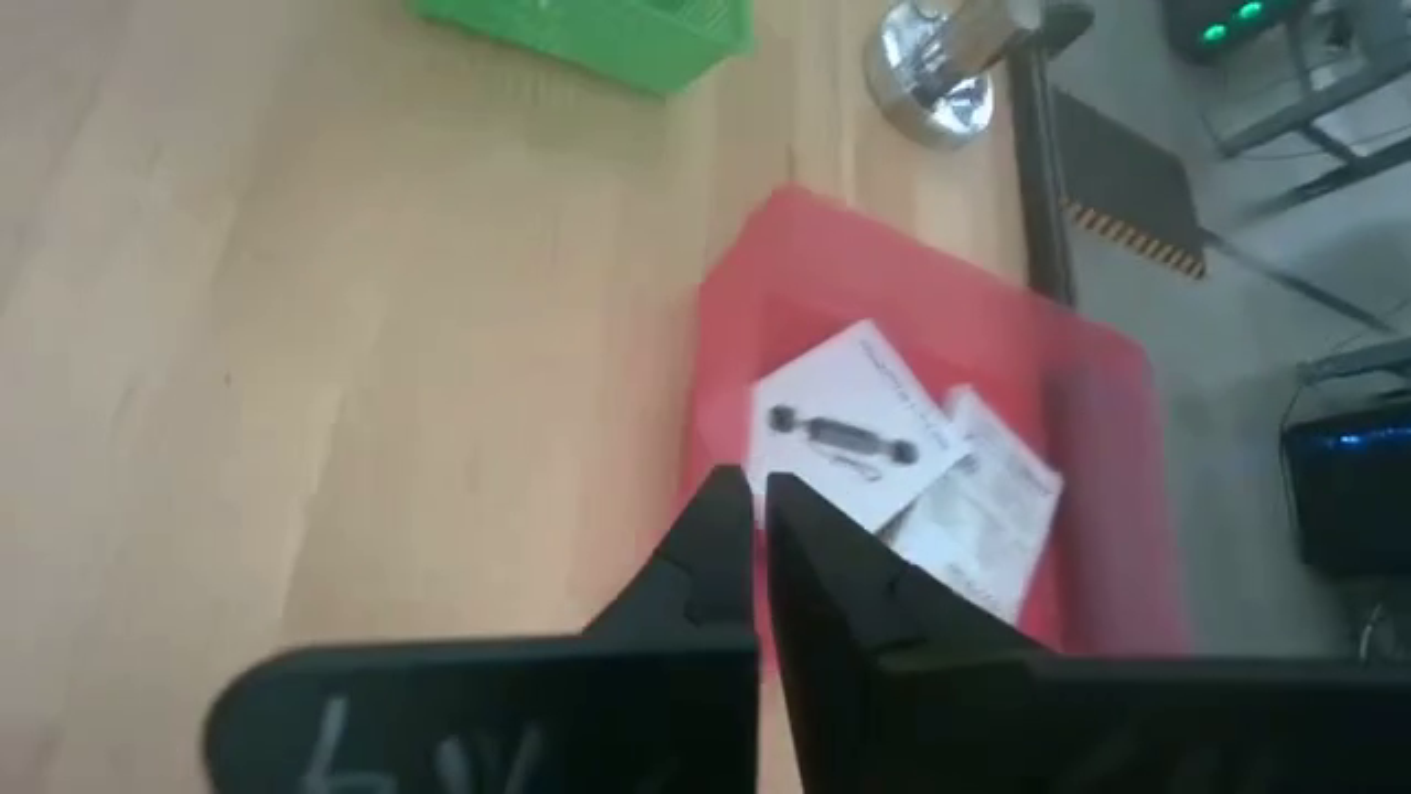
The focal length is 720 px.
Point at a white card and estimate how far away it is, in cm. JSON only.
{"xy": [849, 426], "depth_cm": 33.6}
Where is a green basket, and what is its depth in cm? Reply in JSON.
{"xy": [649, 43], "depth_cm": 31.8}
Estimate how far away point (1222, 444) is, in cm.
215.5
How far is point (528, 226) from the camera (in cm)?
30.8
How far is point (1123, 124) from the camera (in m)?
2.431
